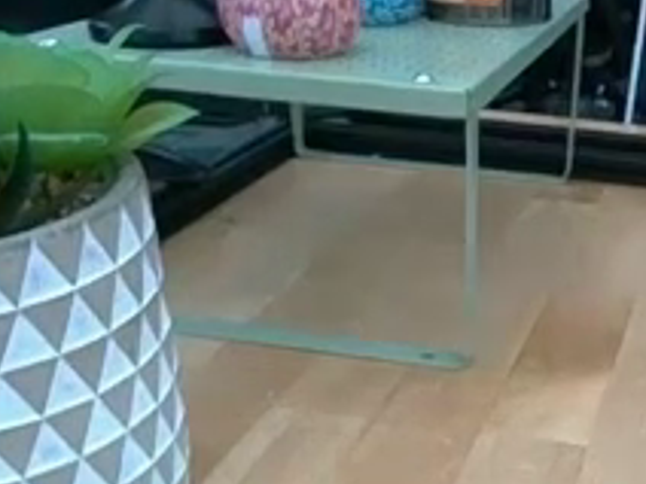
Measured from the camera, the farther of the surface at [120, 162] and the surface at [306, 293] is the surface at [306, 293].
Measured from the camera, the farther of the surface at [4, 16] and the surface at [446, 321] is the surface at [4, 16].
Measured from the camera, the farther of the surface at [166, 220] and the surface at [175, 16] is the surface at [166, 220].
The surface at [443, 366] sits 18 inches from the camera.
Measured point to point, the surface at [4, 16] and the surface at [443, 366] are 77 inches apart.
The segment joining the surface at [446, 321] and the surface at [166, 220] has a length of 9 inches.
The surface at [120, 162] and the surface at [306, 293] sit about 9 inches from each other.
